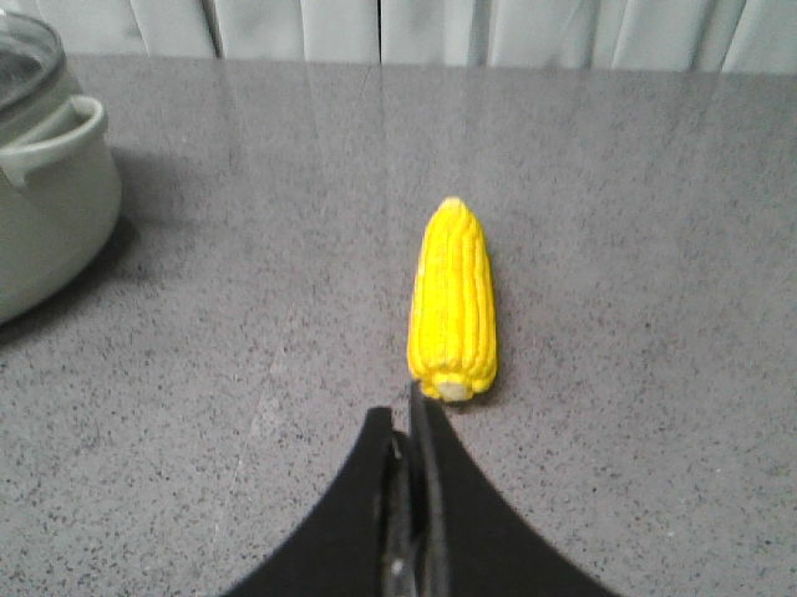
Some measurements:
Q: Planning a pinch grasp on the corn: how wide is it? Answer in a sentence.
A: Side to side, the width of the corn is about 5 centimeters.
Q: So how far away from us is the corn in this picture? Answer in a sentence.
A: The depth of the corn is 33 centimeters.
